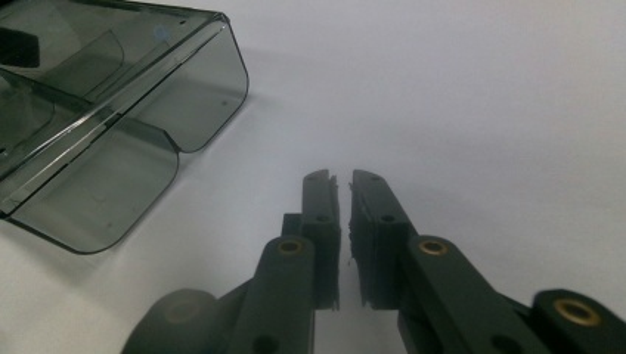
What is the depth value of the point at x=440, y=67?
It's about 17.9cm away.
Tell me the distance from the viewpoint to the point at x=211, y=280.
Somewhere near 11.1cm.
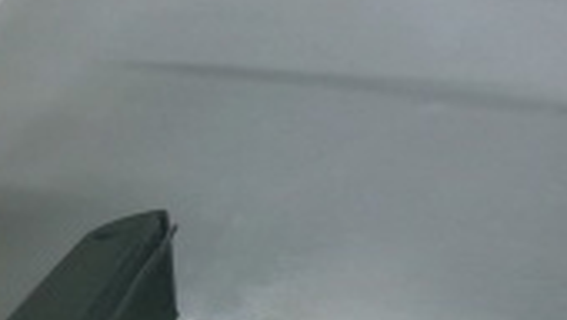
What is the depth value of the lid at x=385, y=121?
It's about 18.8cm away.
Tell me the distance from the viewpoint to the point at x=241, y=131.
Somewhere near 20.7cm.
